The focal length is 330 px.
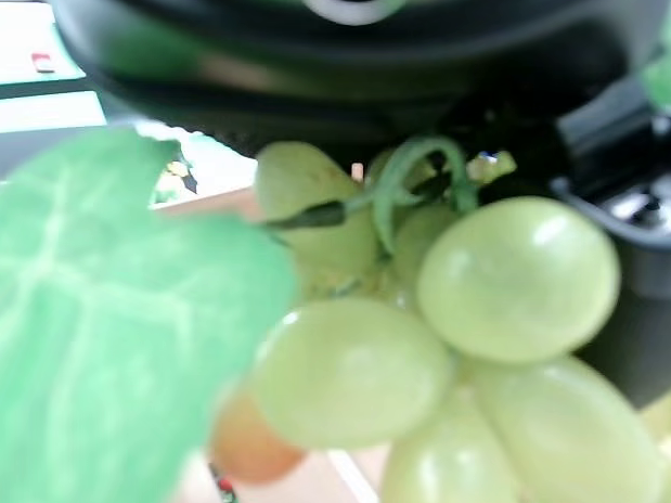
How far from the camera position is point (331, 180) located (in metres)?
0.07

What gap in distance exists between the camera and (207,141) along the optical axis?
2.93 inches

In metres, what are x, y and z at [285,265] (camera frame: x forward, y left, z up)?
(0.067, 0.010, -0.003)

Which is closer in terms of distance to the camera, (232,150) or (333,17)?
(333,17)

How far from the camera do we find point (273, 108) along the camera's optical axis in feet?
0.20

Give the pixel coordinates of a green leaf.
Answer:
(99, 320)

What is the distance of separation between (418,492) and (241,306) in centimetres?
4.7

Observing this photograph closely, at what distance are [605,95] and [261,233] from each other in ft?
0.21

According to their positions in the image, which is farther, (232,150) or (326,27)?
(232,150)

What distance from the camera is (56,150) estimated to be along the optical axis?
0.241ft

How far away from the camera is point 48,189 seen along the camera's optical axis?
6.7 cm

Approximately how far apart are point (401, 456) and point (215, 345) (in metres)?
0.04

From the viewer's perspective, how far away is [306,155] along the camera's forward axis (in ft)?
0.23

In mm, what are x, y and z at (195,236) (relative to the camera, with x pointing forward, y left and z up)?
(65, 26, 3)

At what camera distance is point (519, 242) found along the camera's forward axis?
0.170 ft

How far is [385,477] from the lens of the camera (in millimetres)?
62

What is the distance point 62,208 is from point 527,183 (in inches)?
3.37
